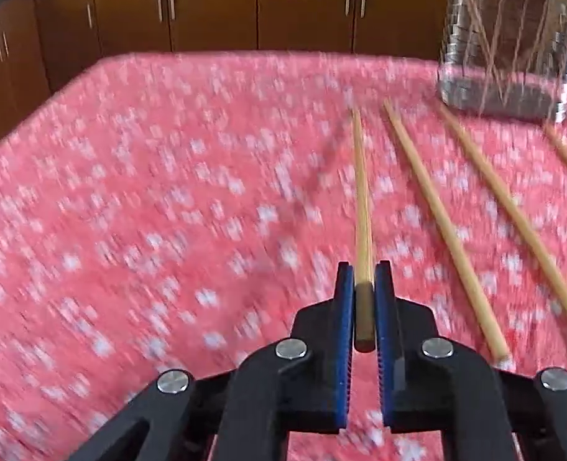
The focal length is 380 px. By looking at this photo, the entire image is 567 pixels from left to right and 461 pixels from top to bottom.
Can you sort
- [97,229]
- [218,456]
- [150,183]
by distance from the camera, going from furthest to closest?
[150,183] > [97,229] > [218,456]

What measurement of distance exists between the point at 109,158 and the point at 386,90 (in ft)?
0.885

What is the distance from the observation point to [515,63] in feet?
0.914

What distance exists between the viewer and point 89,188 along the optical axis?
0.253 m

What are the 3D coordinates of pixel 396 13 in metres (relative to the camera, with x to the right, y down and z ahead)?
(0.399, -0.811, 1.231)

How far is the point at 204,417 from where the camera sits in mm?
65

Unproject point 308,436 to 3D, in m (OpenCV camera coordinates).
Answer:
(0.005, 0.079, 0.132)

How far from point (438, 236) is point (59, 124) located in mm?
355

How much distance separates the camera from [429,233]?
0.681 feet

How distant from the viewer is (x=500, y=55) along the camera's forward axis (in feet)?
0.911

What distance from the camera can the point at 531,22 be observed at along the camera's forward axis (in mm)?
252

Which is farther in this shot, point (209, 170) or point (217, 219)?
point (209, 170)

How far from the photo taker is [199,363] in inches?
6.20

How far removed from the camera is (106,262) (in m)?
0.202

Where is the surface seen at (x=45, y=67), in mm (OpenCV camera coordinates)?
(-1258, -737, 1548)

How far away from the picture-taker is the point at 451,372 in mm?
62

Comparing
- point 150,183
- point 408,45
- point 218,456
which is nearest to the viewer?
point 218,456

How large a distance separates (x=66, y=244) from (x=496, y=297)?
245mm

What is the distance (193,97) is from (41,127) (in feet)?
0.549

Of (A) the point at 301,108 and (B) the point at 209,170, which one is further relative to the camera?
(A) the point at 301,108

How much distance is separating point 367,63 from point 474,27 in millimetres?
161

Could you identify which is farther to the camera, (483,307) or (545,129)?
(545,129)

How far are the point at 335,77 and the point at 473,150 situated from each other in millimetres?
183
